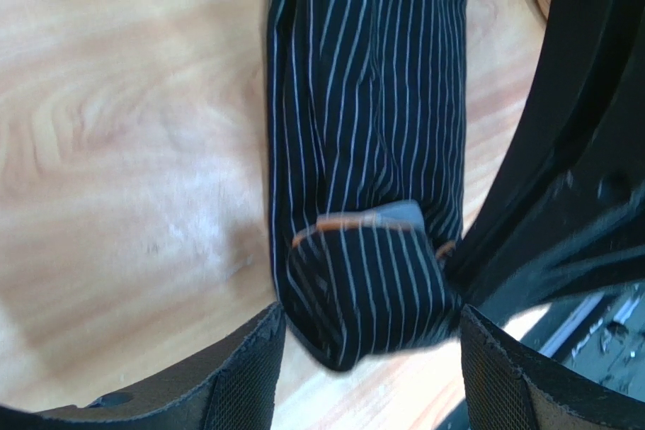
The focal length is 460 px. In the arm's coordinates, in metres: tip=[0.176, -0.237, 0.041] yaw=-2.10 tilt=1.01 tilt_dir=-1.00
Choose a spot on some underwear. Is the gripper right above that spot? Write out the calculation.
Underwear: pixel (366, 127)
Where the gripper would land: (371, 318)
Offset right in the picture ~ 0.015 m
Offset up in the picture ~ 0.070 m
Picture right, in the arm's axes = (cos(yaw), sin(yaw)) = (cos(-2.10), sin(-2.10)) = (-0.505, -0.863)
Picture up, in the arm's axes = (-sin(yaw), cos(yaw)) = (0.863, -0.505)
Move = offset right * picture right + offset up * picture up = 0.015 * (-0.505, -0.863) + 0.070 * (0.863, -0.505) = (0.053, -0.048) m
Goal = tip + move = (0.176, -0.237) + (0.053, -0.048) = (0.229, -0.285) m
Distance to move = sqrt(0.053**2 + (-0.048)**2) = 0.072 m
Lined up (within 0.02 m)? 0.072 >= 0.02, so no
